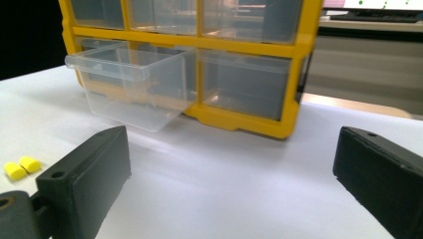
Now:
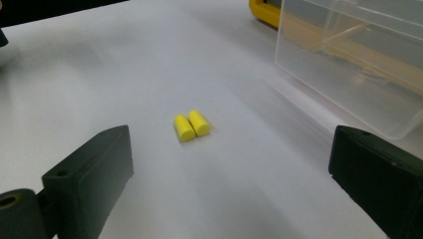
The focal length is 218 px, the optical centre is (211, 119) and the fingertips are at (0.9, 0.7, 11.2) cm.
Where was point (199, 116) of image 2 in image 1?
[29, 158]
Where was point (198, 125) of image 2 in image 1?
[27, 164]
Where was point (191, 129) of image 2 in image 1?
[20, 169]
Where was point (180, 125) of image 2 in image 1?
[9, 168]
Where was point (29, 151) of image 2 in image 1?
out of view
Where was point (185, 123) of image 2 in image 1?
[14, 166]
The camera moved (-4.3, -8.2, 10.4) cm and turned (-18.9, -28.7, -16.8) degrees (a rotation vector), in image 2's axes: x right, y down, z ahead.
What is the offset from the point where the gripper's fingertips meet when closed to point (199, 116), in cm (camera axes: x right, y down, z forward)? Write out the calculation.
In image 1: (29, 158)
Lens distortion: small
Corrected for the turn = (29, 158) rotated by (18.9, 28.7, 16.8) degrees = (172, 55)
Disparity in y = 55 - 116 = -61 px
Pixels from centre = 55 - 119 = -64 px
Depth = (focal length × move down - pixels from centre × move ahead) / disparity = (218 × (-8.2) - (-64) × 10.4) / (-61) = (-1787.6 - (-665.6)) / (-61) = -1122 / (-61) = 18.4 cm
Right of the camera = (x - centre x) × depth / focal length = (199 - 211) × 18.4 / 218 = -1.0 cm
Down from the camera = (y - centre y) × depth / focal length = (116 - 119) × 18.4 / 218 = -0.3 cm
Offset = (right, down, depth) - fingertips = (-1.0, -0.3, 18.4) - (0.9, 0.7, 11.2) = (-1.9, -1.0, 7.2) cm
Between the fingers? no
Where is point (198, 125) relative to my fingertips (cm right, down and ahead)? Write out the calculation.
In image 1: (27, 164)
Lens distortion: small
Corrected for the turn = (27, 164) rotated by (18.9, 28.7, 16.8) degrees = (170, 59)
Disparity in y = 59 - 125 = -66 px
Pixels from centre = 59 - 119 = -60 px
Depth = (focal length × move down - pixels from centre × move ahead) / disparity = (218 × (-8.2) - (-60) × 10.4) / (-66) = (-1787.6 - (-624)) / (-66) = -1163.6 / (-66) = 17.6 cm
Right of the camera = (x - centre x) × depth / focal length = (198 - 211) × 17.6 / 218 = -1.0 cm
Down from the camera = (y - centre y) × depth / focal length = (125 - 119) × 17.6 / 218 = 0.5 cm
Offset = (right, down, depth) - fingertips = (-1.0, 0.5, 17.6) - (0.9, 0.7, 11.2) = (-1.9, -0.2, 6.4) cm
Between the fingers? no
